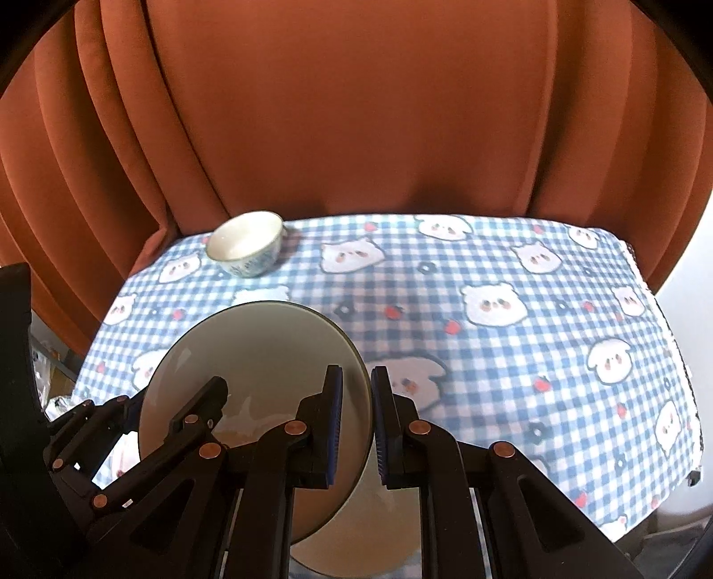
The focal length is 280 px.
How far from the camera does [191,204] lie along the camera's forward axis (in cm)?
44.1

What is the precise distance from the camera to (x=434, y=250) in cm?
42.8

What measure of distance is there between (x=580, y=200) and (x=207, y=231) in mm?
813

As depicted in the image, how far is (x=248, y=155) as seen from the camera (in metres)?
0.387

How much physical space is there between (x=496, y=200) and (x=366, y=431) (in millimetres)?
497

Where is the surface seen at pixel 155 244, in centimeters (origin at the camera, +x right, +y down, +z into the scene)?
(-41.2, -12.7, 45.0)

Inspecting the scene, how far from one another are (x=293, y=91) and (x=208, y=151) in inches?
7.08

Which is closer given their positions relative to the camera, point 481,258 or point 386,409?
point 386,409

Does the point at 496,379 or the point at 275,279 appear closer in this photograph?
the point at 496,379

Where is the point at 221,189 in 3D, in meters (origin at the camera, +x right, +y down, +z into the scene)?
(-0.248, -0.216, 0.437)

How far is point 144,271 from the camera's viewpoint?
0.462 metres

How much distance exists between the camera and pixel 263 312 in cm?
14.1

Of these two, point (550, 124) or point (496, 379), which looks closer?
point (496, 379)

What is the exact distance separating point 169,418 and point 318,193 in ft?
1.430

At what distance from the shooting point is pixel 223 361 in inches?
5.65

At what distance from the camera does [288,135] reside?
0.364 m

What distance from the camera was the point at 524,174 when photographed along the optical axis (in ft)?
1.267
